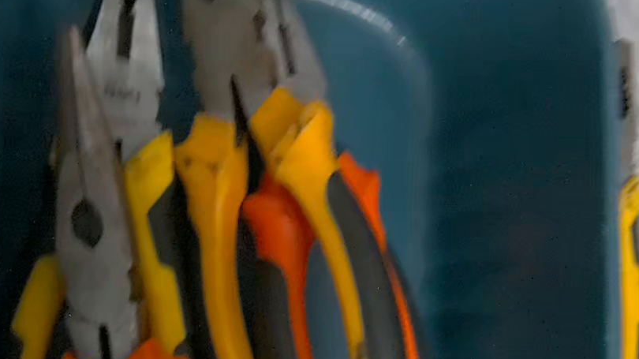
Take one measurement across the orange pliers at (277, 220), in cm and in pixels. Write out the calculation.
Physical size ≈ 5.8 cm
Edge pixels: (198, 243), (380, 191)
Size in pixels = √((380 - 198)² + (243 - 191)²) = 189 px
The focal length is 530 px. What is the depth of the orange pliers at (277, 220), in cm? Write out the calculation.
Distance from the camera = focal length × physical size / size in pixels = 530 × 5.8 / 189 = 16.3 cm
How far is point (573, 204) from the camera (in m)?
0.14
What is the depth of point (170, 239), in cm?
14.6
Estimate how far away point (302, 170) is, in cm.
14.2
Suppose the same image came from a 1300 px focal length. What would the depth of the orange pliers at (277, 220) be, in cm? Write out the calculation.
Distance from the camera = focal length × physical size / size in pixels = 1300 × 5.8 / 189 = 39.9 cm
